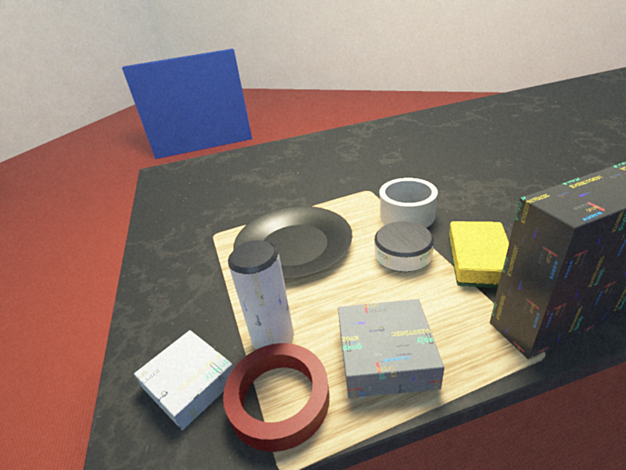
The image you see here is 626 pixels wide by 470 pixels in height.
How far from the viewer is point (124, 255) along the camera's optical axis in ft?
2.133

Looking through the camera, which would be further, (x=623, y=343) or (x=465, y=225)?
(x=465, y=225)

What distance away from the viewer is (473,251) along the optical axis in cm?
51.5

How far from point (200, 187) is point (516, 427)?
3.169ft

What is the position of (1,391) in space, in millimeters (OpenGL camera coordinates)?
(-987, -494, -1208)

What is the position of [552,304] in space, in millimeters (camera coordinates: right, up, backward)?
(228, -66, -364)

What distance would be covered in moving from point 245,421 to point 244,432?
1.0 centimetres

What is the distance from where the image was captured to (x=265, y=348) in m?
0.429

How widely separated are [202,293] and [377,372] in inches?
11.46

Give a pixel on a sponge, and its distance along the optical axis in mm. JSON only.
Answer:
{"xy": [477, 252], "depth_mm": 513}

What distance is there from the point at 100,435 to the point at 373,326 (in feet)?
1.005

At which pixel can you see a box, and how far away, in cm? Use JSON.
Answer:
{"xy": [185, 378], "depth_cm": 40.5}

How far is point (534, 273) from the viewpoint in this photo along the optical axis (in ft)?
1.198

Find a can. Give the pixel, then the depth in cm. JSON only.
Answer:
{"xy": [261, 292], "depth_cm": 39.0}

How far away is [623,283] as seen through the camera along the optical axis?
40.0 centimetres

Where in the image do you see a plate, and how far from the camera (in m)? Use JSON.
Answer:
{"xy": [301, 237], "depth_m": 0.629}

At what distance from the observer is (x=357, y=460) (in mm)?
367

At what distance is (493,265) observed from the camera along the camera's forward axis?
0.489 meters

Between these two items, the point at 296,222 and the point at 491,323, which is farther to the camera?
the point at 296,222

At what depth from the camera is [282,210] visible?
0.683 metres
